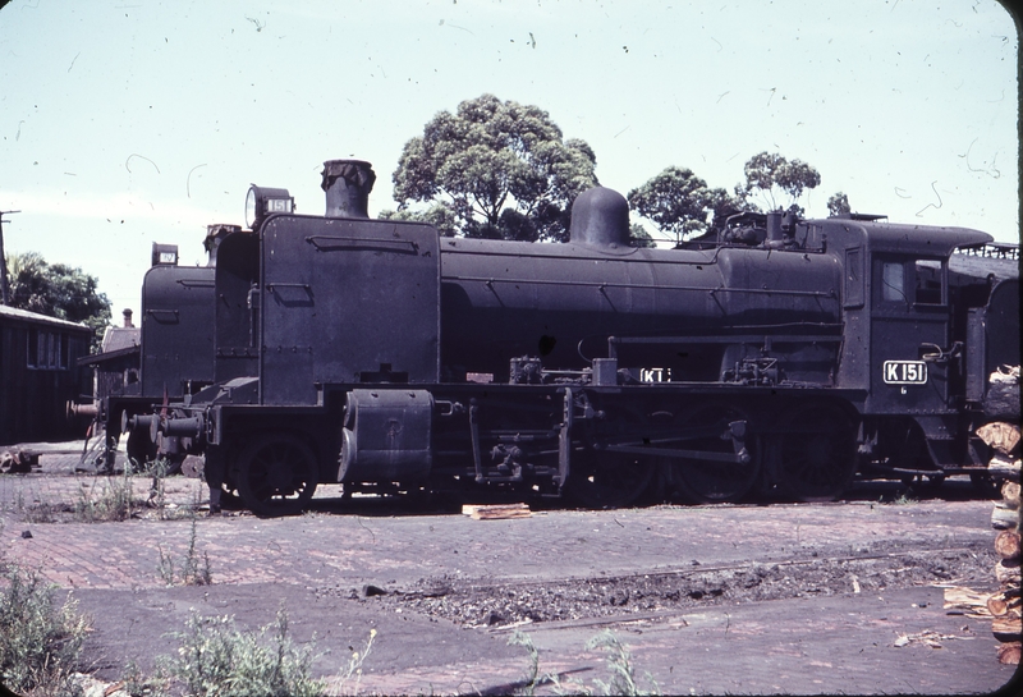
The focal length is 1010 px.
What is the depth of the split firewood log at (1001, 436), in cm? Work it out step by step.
Opposite edges: (976, 434), (1020, 434)
Real span ≈ 26.8 cm
Span in the image = 1020 - 976 = 44 px
Distance from the camera = focal length · real span / span in the image = 1010 · 26.8 / 44 = 615.2 cm
